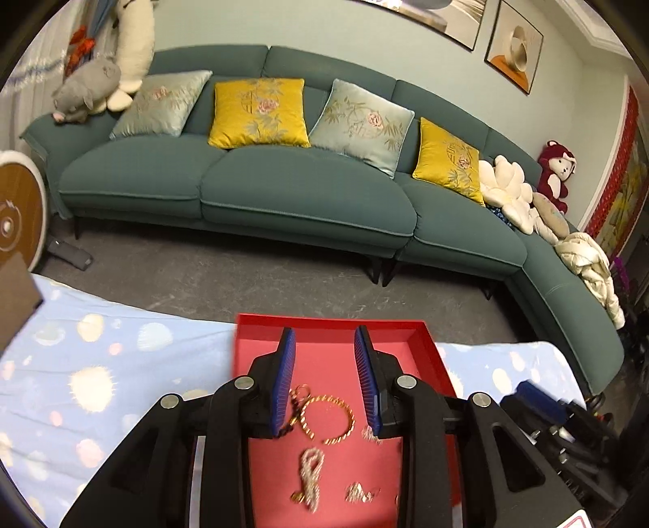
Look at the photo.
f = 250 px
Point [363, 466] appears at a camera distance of 0.200 metres.
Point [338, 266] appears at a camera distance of 1.085 metres.
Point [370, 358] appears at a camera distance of 0.094 metres.
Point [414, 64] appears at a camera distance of 1.014 metres.
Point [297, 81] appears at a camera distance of 0.943 metres.
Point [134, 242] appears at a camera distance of 0.855 metres.
